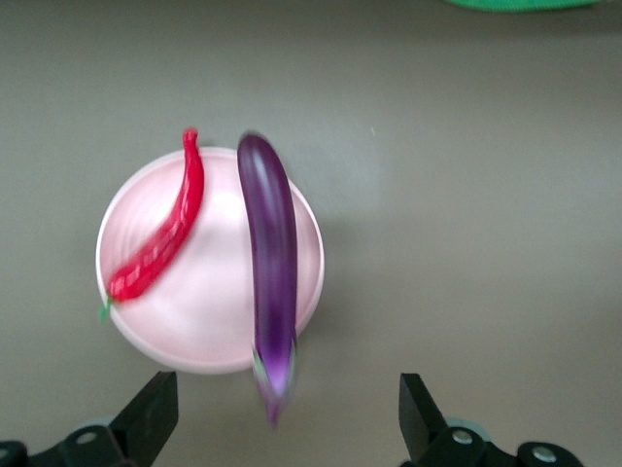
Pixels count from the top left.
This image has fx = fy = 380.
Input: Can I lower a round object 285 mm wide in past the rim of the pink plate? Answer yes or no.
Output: no
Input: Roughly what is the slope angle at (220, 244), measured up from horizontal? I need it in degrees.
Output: 1
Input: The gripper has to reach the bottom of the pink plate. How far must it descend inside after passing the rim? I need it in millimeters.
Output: 15
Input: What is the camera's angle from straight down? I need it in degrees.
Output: 8
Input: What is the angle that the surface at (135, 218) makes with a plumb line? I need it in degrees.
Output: 69
